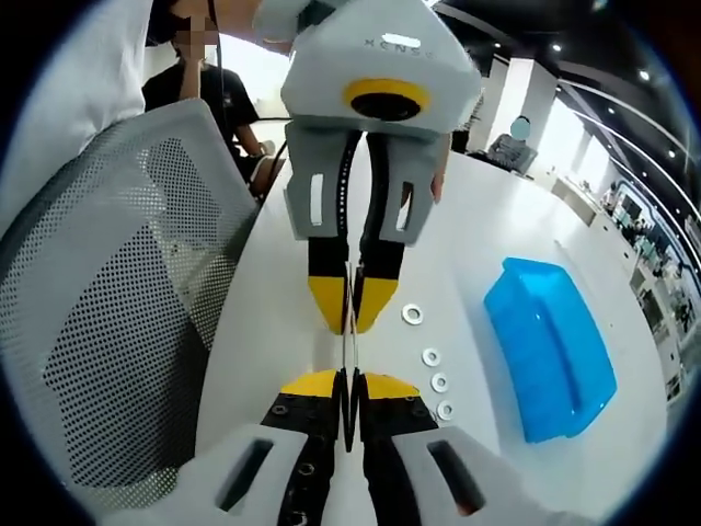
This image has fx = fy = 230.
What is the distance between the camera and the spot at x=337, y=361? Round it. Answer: 15 centimetres
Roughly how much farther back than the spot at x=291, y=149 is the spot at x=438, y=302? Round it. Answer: 9 centimetres
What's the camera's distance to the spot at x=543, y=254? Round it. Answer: 30 centimetres
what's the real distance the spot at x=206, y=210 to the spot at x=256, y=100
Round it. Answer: 448 centimetres
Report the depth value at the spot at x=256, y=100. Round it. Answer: 313 centimetres
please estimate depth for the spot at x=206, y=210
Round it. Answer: 19 centimetres
